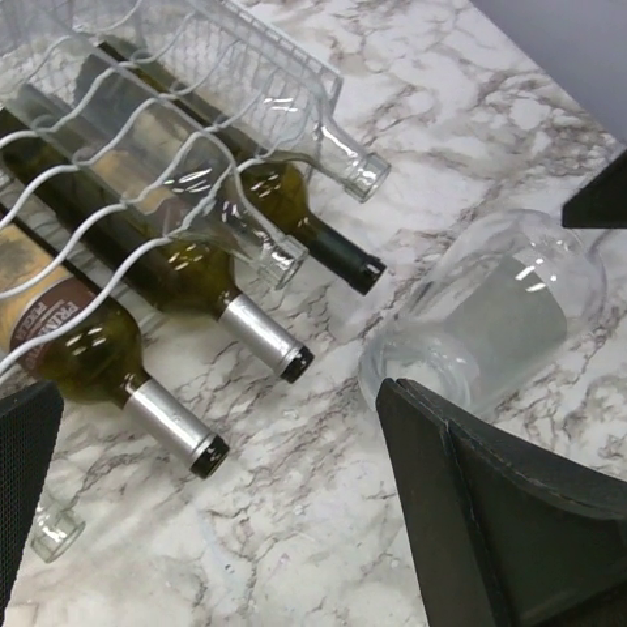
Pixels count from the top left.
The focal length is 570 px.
**Question:** Is the wine bottle @ <276, 188> on the gripper's right or left side?
**Answer:** Right, that's it.

**Question:** Along the gripper's pointing direction, would the wine bottle @ <276, 188> lie beyond a 60 cm advance? Reply YES or NO.
**Answer:** NO

